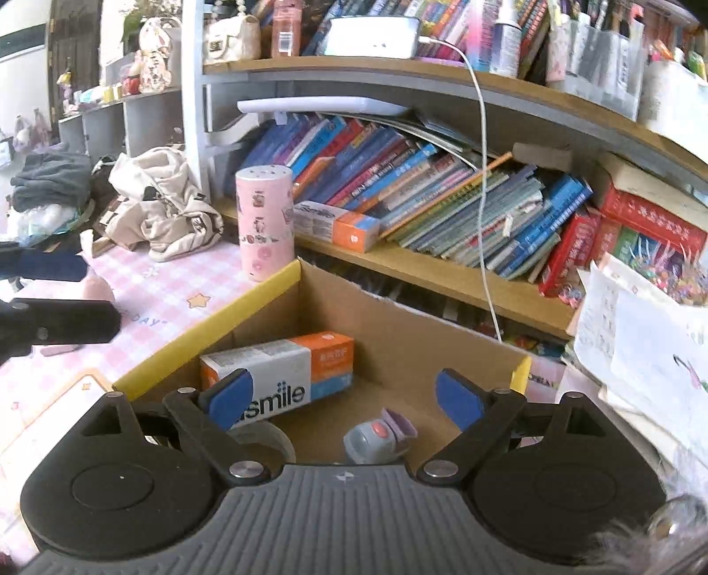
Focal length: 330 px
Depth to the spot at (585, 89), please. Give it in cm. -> about 22.2 cm
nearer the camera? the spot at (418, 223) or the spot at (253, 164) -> the spot at (418, 223)
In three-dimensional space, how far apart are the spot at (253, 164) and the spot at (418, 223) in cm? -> about 34.1 cm
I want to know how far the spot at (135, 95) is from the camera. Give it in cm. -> about 62.2 cm
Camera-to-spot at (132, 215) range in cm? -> about 51.6 cm
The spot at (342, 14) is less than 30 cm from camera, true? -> no
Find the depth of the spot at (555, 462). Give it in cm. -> about 5.0 cm
